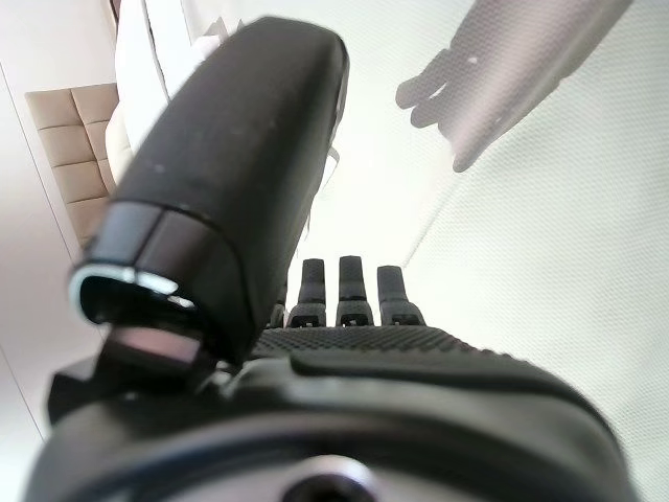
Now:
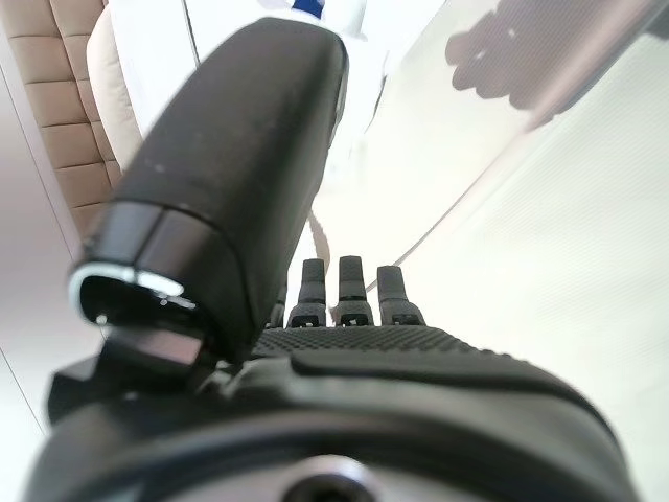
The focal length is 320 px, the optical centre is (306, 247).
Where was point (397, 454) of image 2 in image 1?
on the gripper
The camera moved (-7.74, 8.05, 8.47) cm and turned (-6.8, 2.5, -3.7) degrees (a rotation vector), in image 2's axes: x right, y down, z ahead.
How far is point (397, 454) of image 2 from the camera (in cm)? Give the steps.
Match in image 1: it moves with the camera, so can't triangulate
Depth by eye ≈ 4.7 cm
